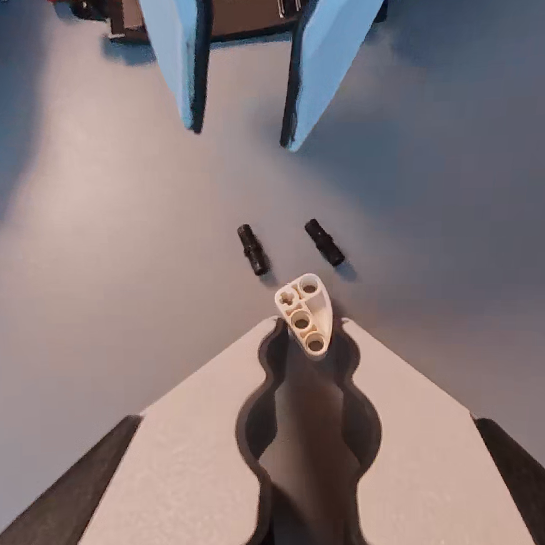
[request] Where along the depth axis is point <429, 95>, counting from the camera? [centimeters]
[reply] The camera is 18 cm from point <429, 95>.
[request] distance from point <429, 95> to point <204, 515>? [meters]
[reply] Approximately 0.16 m.
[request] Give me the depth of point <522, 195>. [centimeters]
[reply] Maybe 17 cm.
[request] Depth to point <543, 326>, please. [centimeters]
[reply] Point <543, 326> sits about 15 cm away.
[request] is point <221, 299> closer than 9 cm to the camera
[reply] no
